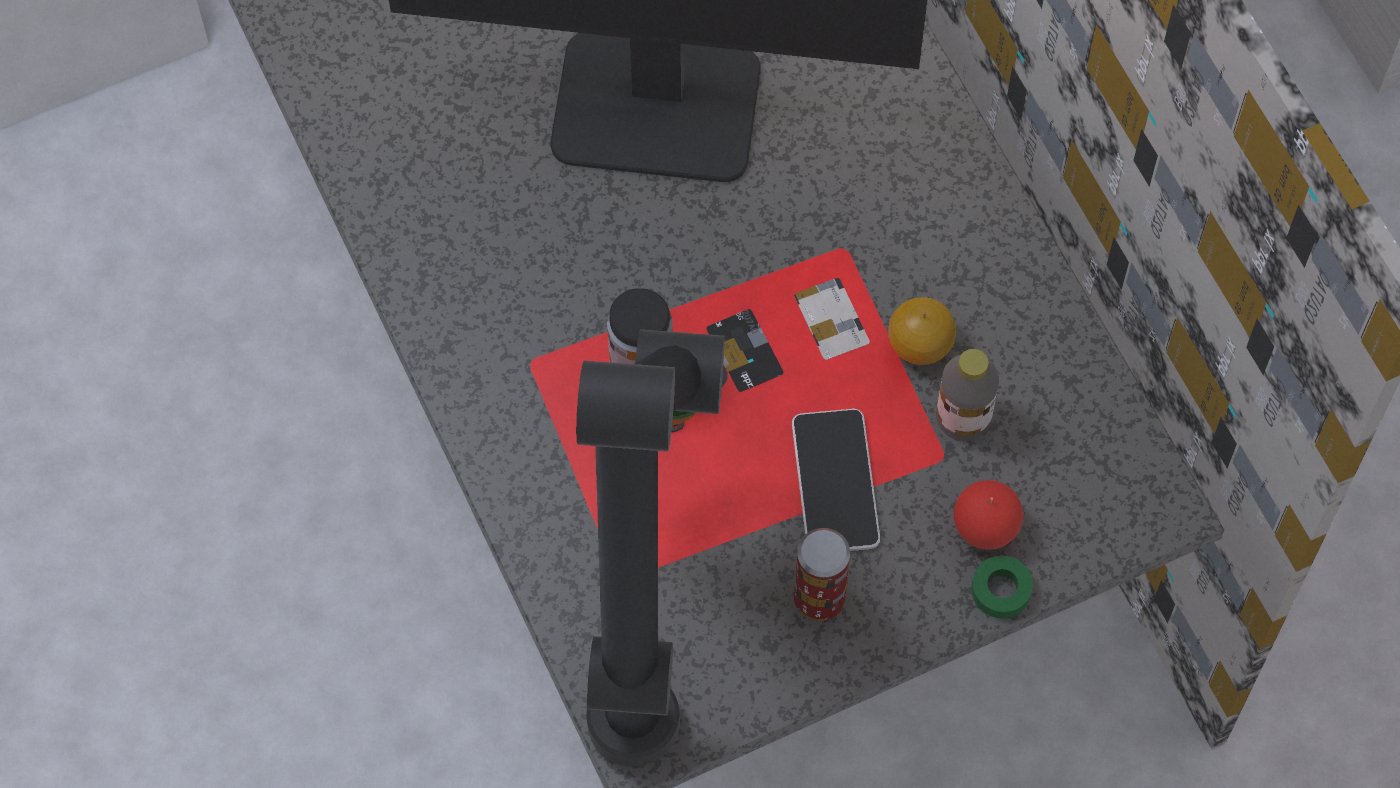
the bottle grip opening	0.06 m.
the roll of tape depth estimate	3.21 m.
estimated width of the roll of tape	0.06 m.
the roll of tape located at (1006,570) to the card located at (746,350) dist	0.37 m.
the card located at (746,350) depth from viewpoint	3.33 m.
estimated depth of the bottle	3.20 m.
